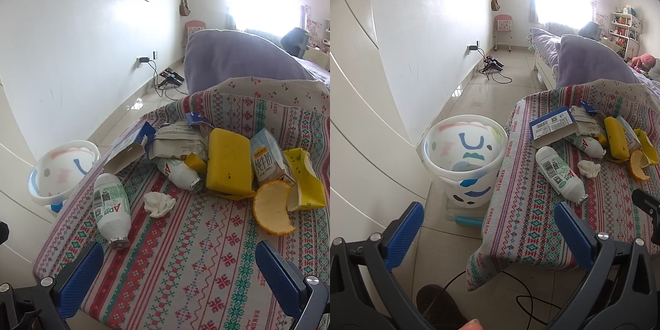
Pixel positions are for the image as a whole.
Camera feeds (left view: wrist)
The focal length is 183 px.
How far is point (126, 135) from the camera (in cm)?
39.0
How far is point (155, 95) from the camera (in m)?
1.45
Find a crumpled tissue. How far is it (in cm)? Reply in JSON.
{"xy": [159, 204], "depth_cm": 25.9}
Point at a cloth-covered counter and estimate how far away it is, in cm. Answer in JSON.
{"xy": [209, 278], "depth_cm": 20.7}
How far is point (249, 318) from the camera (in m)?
0.17
